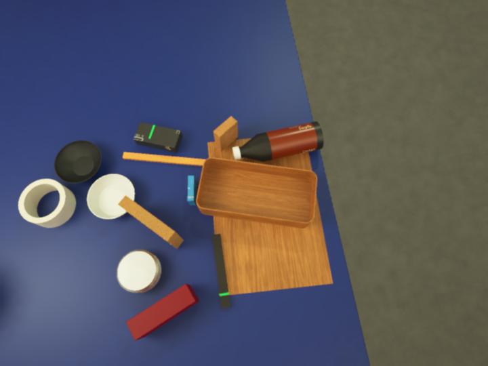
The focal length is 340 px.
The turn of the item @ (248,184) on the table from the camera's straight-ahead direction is 82 degrees.
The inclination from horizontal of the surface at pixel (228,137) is 90 degrees.
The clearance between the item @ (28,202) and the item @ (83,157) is 9 mm.
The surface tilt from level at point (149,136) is 0 degrees.
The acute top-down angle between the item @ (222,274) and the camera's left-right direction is 81 degrees.
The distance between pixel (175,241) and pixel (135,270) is 100 mm.
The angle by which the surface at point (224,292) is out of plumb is 90 degrees.
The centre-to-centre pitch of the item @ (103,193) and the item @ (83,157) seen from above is 118 mm.
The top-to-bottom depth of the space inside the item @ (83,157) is 28 mm.
